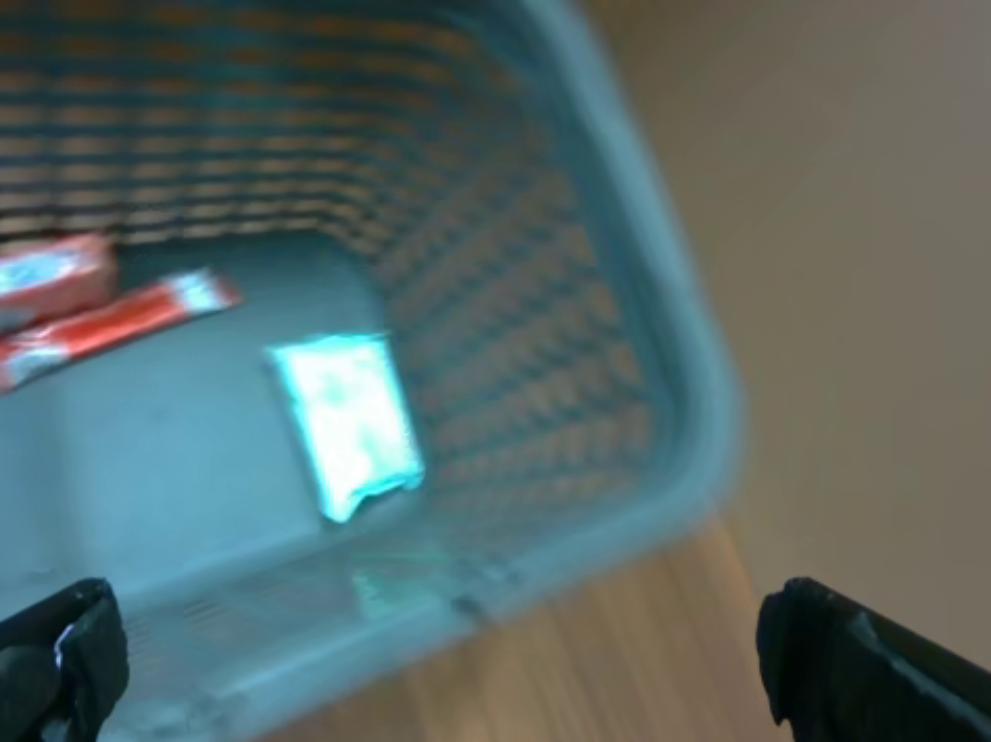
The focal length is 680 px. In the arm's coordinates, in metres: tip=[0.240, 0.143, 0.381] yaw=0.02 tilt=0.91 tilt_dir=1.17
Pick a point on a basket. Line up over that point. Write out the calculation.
Basket: at (370, 153)
Going straight down, the gripper lands at: (167, 619)
Gap right in the image: about 0.075 m
Gap up in the image: about 0.287 m
Image right, in the arm's axes = (cos(yaw), sin(yaw)) = (cos(0.02), sin(0.02)) = (1.000, 0.020)
Image up, in the arm's axes = (-sin(yaw), cos(yaw)) = (-0.020, 1.000)
Move = gap right * image right + gap up * image up = 0.075 * (1.000, 0.020) + 0.287 * (-0.020, 1.000) = (0.069, 0.288) m
Target = tip + move = (0.240, 0.143) + (0.069, 0.288) = (0.309, 0.431) m
Length of the move = sqrt(0.069^2 + 0.288^2) = 0.296 m
Lined up before the move (within 0.02 m)? 0.296 >= 0.02, so no
